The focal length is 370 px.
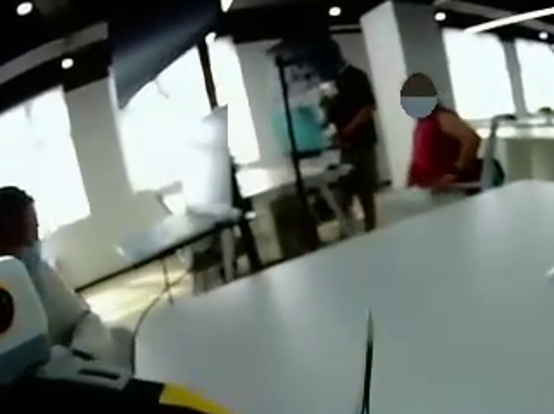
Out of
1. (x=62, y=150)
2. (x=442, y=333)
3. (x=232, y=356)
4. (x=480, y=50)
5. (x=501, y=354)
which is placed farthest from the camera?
(x=480, y=50)

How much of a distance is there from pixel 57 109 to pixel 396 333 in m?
4.49

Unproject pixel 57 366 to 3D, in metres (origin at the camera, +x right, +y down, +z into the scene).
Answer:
(-0.140, 0.088, 0.180)

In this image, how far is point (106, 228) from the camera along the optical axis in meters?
3.95

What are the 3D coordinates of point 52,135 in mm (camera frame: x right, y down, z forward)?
(-2679, -915, 3685)

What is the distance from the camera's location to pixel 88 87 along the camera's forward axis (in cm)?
372.9

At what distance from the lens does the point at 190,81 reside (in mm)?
3978

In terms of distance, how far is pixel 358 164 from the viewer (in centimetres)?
242.7

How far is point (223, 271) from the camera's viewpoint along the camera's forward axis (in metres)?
2.14

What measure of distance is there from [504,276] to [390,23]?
3.72 m

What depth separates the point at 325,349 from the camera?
16.25 inches

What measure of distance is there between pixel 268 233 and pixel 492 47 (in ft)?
14.58

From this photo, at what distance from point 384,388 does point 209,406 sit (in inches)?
8.36

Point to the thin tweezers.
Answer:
(365,375)

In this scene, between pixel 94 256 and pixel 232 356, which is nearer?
pixel 232 356

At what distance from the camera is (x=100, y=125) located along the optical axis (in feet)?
12.54

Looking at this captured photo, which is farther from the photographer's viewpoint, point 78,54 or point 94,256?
point 94,256

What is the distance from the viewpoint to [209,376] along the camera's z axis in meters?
0.42
